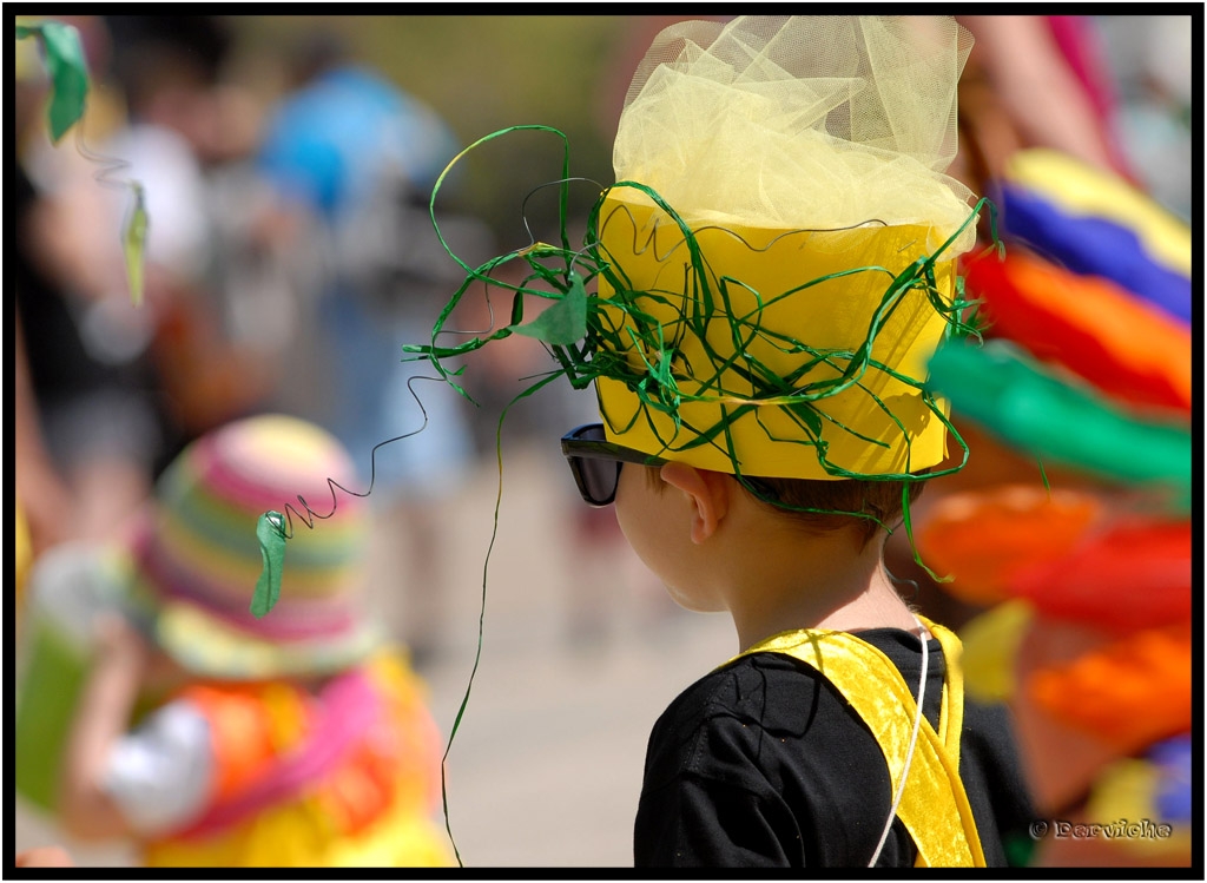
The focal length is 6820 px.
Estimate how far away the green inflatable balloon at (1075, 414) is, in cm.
354.7
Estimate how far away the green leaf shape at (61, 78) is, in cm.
384.0
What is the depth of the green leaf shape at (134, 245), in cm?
386.4
